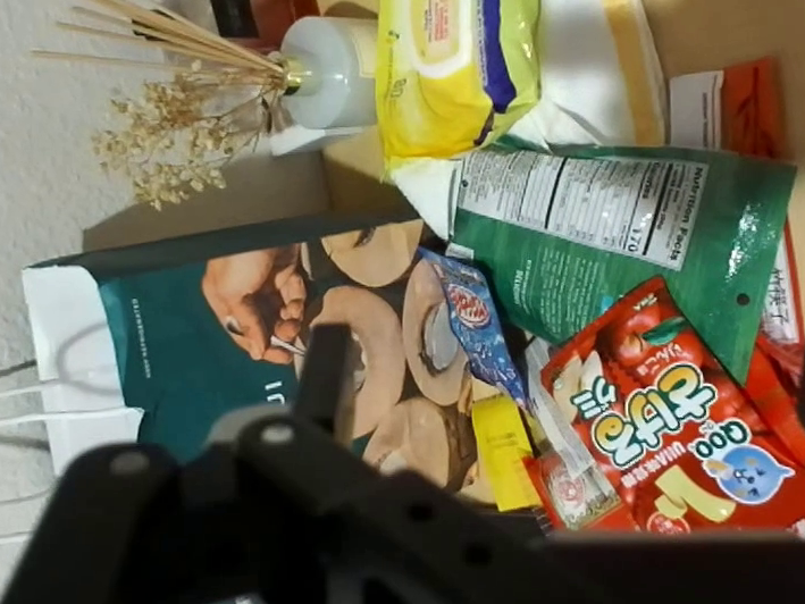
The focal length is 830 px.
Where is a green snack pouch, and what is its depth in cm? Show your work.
Position in the image: (581, 220)
Endpoints: (453, 210), (770, 273)
Size in the image = √((770 − 453)² + (273 − 210)²) = 323 px
Actual size ≈ 19.0 cm
Depth = focal length × actual size / size in the image = 830 × 19.0 / 323 = 48.8 cm
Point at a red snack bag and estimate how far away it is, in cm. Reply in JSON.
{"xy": [667, 421], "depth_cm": 45.0}
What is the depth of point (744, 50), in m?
0.44
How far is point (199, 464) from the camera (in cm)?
11.6
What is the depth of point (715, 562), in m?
0.09
